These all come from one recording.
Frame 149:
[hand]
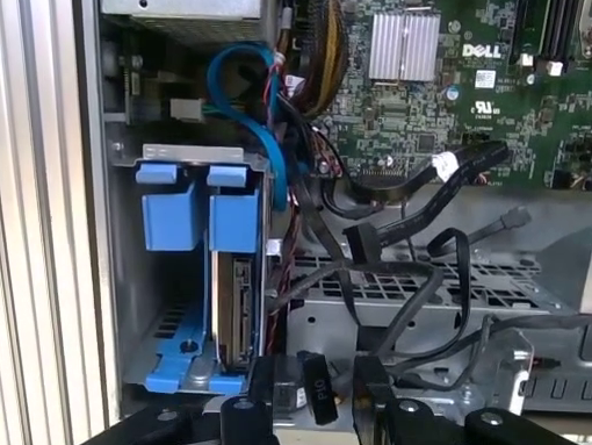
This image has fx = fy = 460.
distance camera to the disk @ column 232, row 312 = 22.2 cm.
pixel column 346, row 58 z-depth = 24.9 cm.
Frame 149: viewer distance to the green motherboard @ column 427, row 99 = 32.3 cm.
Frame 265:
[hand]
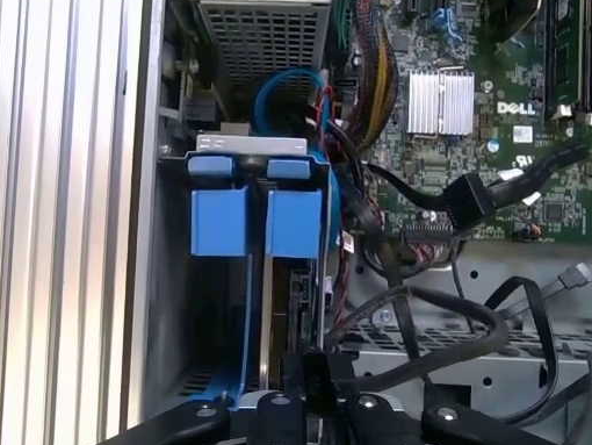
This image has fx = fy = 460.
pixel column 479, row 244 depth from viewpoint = 32.7 cm.
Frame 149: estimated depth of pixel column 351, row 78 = 31.9 cm.
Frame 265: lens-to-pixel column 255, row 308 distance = 19.9 cm.
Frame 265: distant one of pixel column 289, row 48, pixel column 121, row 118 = Pixel column 121, row 118.
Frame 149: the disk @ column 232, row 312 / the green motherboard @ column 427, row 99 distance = 20.4 cm.
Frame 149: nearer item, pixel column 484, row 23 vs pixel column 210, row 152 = Pixel column 210, row 152.
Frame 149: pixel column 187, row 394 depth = 22.3 cm.
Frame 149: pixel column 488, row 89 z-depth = 32.2 cm.
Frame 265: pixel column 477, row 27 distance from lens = 32.3 cm.
